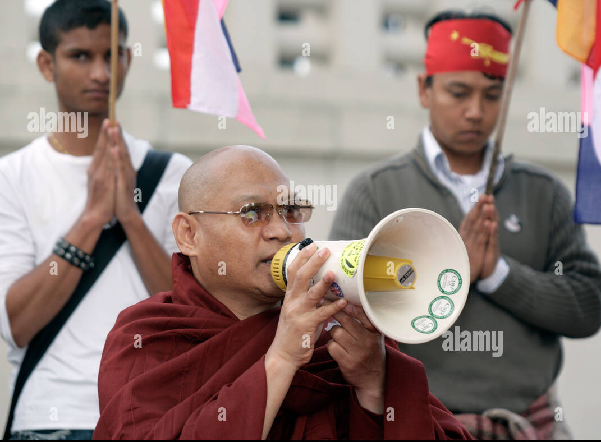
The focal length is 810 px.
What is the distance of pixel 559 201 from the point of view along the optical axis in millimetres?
3963

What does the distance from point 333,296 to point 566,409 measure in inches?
195

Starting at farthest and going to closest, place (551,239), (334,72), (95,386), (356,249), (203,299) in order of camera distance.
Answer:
(334,72) → (551,239) → (95,386) → (203,299) → (356,249)

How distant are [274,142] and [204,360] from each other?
363 cm

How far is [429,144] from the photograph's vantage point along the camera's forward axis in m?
4.03

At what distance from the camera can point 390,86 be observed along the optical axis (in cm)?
614

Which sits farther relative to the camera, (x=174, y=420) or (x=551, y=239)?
(x=551, y=239)

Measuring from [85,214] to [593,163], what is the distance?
87.0 inches

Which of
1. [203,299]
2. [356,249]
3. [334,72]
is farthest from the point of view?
[334,72]

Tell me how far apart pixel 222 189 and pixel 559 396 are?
4.86 m

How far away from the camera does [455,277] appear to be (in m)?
2.15

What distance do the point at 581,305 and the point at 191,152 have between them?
3.08 m

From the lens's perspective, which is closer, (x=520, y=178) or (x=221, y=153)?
(x=221, y=153)

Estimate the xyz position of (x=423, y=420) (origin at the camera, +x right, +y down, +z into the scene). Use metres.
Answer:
(0.34, 0.55, 2.25)

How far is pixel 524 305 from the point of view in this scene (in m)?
3.63

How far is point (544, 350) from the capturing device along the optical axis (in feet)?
12.3

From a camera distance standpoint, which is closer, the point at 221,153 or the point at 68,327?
the point at 221,153

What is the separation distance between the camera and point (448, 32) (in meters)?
4.04

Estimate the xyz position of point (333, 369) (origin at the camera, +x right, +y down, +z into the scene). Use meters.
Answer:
(0.10, 0.46, 2.49)

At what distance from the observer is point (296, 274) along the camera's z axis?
2146 millimetres

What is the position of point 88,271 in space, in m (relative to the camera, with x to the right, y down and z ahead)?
(-0.88, 0.21, 3.36)

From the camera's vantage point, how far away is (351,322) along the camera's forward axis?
7.27 feet
